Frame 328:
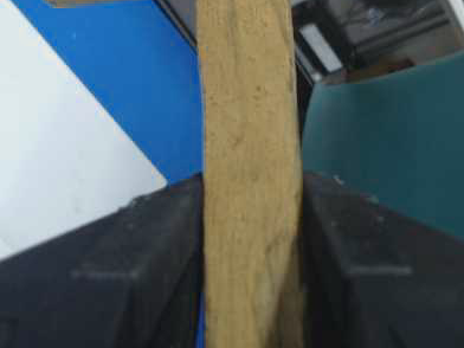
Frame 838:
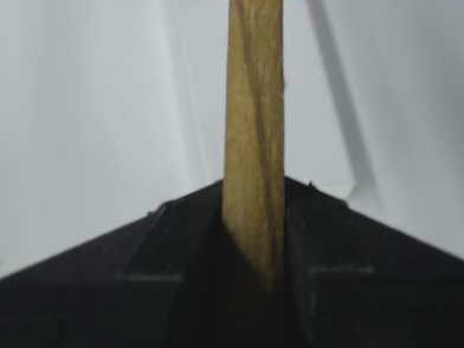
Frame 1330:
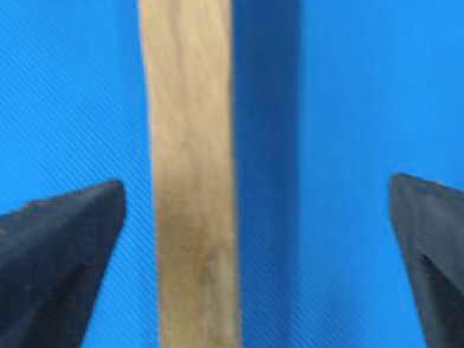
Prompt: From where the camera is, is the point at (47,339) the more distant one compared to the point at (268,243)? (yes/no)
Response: No.

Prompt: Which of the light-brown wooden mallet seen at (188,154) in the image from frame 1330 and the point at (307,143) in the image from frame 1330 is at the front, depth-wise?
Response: The light-brown wooden mallet seen at (188,154) in the image from frame 1330.

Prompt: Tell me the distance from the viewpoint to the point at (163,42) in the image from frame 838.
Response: 33.3 cm.

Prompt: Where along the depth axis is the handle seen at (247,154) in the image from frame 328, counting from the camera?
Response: 13.7 cm.

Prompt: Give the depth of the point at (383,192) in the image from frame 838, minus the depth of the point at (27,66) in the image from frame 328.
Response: -13.3 cm.

